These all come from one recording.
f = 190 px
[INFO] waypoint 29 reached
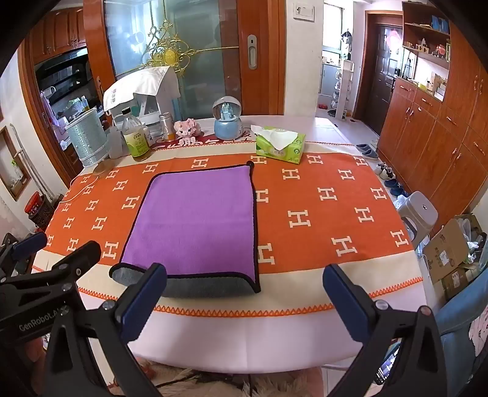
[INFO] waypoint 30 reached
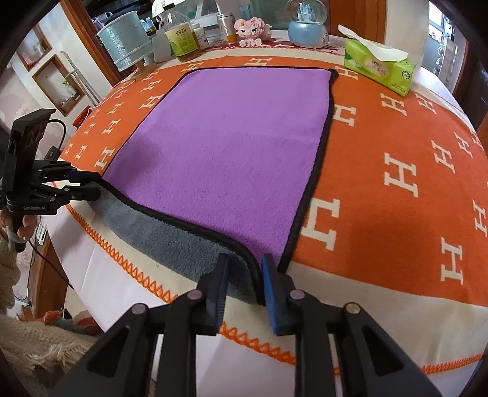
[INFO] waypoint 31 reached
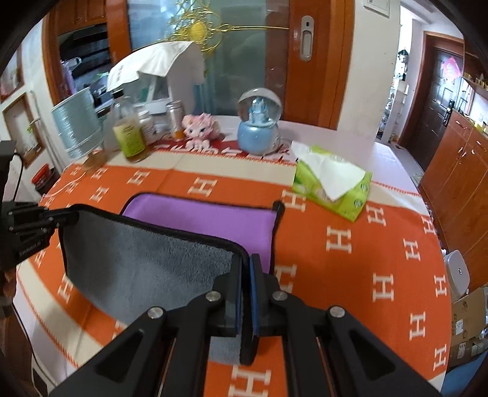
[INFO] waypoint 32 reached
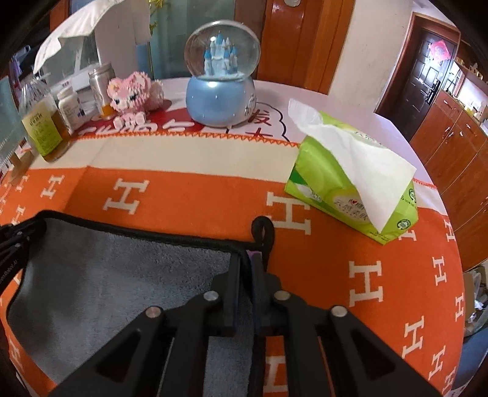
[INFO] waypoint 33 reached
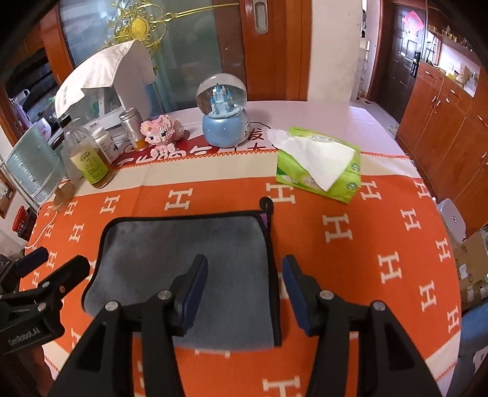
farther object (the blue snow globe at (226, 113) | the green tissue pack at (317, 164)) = blue snow globe
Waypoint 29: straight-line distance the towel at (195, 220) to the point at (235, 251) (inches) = 4.6
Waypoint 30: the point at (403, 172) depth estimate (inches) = 5.7
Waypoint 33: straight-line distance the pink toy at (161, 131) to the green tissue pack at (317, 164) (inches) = 12.6
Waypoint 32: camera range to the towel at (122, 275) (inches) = 4.9
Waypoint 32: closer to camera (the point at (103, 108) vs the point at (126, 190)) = point at (126, 190)
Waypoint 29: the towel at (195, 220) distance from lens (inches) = 15.6
